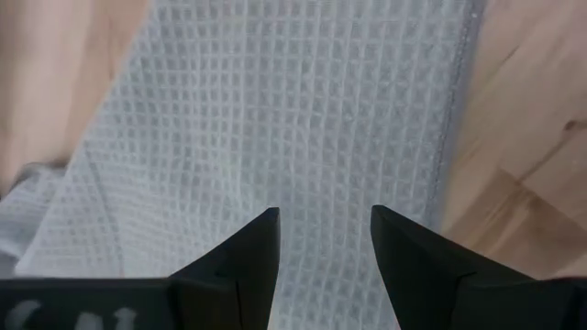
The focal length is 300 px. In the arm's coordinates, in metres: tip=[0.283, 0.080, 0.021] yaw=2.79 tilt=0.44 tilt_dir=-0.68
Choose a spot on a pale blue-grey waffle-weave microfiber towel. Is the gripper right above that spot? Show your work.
Pale blue-grey waffle-weave microfiber towel: at (275, 128)
Where the gripper would land: (342, 199)
Error right in the picture ~ -0.033 m
Error up in the picture ~ 0.031 m
Picture right, in the arm's axes = (cos(yaw), sin(yaw)) = (cos(2.79), sin(2.79)) = (-0.939, 0.344)
Picture up, in the arm's axes = (-sin(yaw), cos(yaw)) = (-0.344, -0.939)
Move = error right * picture right + error up * picture up = -0.033 * (-0.939, 0.344) + 0.031 * (-0.344, -0.939) = (0.020, -0.040) m
Target = tip + move = (0.283, 0.080) + (0.020, -0.040) = (0.303, 0.040) m
Distance to move = sqrt(0.020**2 + (-0.040)**2) = 0.045 m
Lined up (within 0.02 m)? 0.045 >= 0.02, so no
